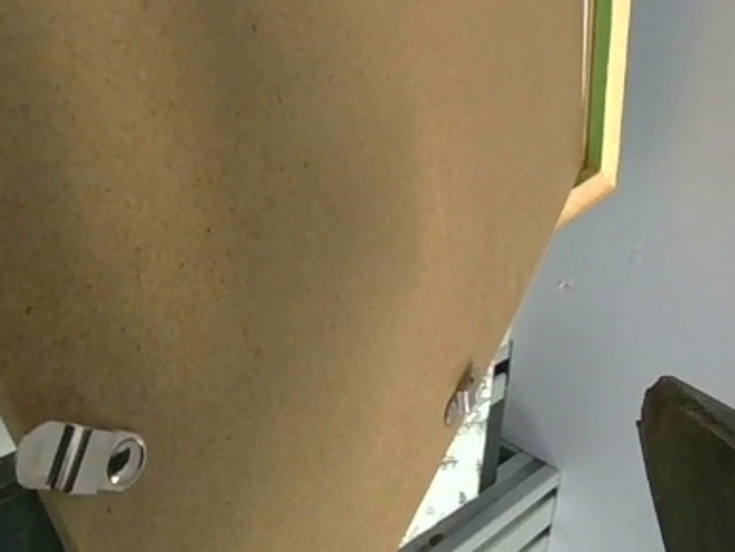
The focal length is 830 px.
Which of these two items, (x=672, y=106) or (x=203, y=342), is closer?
(x=203, y=342)

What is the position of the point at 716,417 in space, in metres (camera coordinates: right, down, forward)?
(0.050, 0.020, 0.114)

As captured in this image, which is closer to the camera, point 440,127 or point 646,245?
point 440,127

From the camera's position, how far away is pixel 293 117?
0.129 meters

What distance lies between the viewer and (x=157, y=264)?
0.356ft

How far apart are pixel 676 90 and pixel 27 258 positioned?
346 mm

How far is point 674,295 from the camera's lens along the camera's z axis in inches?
15.99

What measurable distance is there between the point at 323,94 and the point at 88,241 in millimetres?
52

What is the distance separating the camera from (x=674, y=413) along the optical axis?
12.7cm

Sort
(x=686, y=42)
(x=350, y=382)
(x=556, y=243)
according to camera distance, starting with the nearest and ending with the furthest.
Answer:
(x=350, y=382), (x=686, y=42), (x=556, y=243)

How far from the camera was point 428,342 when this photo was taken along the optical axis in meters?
0.184

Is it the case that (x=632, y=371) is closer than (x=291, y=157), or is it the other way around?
(x=291, y=157)

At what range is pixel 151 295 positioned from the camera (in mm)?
108

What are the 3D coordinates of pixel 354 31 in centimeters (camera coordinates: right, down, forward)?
(-0.2, -4.1, 14.1)

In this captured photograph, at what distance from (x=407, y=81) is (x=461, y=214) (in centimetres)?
4.0

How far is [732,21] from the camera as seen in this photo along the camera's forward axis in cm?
34.9

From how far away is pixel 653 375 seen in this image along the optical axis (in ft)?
1.403

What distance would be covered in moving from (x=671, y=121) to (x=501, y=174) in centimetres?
21.1

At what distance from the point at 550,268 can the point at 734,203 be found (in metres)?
0.109

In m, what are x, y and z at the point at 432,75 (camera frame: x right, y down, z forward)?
(0.013, -0.041, 0.168)

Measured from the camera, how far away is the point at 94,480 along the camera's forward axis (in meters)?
0.101

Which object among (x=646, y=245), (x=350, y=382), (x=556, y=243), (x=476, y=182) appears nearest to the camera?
(x=350, y=382)
